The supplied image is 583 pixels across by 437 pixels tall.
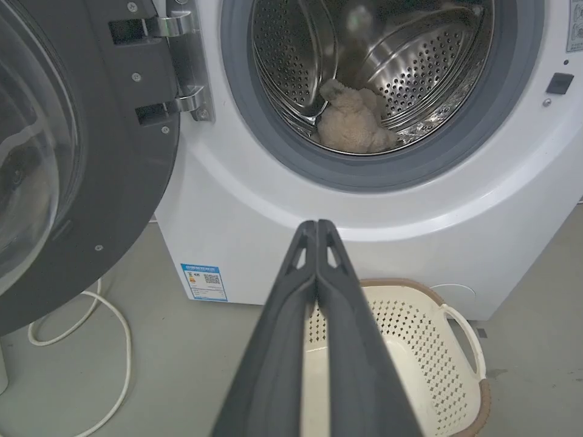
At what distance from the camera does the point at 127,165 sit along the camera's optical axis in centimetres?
31.9

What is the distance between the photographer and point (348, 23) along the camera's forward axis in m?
0.597

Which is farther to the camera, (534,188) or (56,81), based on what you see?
(534,188)

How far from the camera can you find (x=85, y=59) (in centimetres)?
25.3

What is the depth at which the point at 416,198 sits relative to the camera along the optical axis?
0.408 metres

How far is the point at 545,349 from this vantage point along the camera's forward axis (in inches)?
20.88

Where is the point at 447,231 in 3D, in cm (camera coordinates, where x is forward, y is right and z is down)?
(41.4, 22.8, 2.0)

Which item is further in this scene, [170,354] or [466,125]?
[170,354]

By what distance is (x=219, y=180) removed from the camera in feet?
1.365

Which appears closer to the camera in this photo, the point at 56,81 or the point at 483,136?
the point at 56,81

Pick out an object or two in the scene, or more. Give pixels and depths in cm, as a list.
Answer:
- plush laundry [352,121]: 51.7 cm

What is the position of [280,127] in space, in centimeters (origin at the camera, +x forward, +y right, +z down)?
(40.0, -1.7, -12.3)

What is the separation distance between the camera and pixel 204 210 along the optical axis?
453 mm

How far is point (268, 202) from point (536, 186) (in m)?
0.366

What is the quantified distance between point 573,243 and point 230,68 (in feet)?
3.201

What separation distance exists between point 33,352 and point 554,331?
3.383ft

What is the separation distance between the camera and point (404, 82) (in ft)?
2.144

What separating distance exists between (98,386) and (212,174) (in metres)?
0.428
